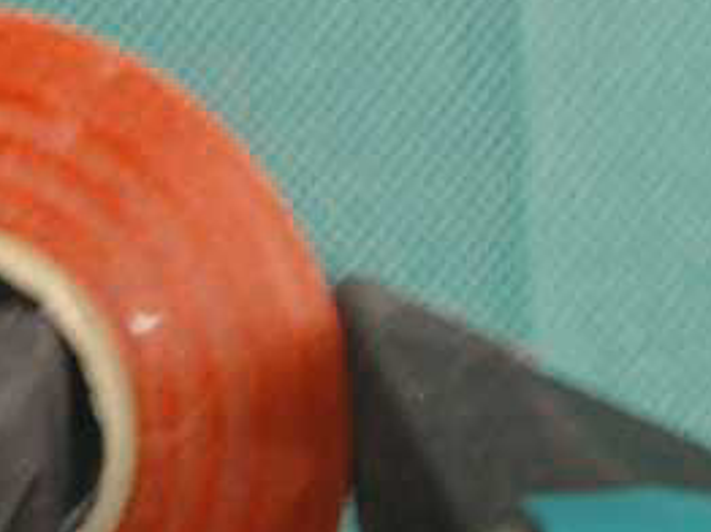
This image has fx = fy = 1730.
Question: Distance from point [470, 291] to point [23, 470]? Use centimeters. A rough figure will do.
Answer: About 5 centimeters, straight-line.

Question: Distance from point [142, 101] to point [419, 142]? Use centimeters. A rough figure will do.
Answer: About 3 centimeters, straight-line.

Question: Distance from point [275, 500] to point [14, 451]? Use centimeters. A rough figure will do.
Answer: About 3 centimeters, straight-line.

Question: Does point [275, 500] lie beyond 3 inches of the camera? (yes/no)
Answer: Yes.

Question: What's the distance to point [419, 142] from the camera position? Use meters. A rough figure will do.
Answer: I'd say 0.16 meters.

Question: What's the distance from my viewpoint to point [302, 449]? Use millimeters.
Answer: About 140 millimeters from the camera.

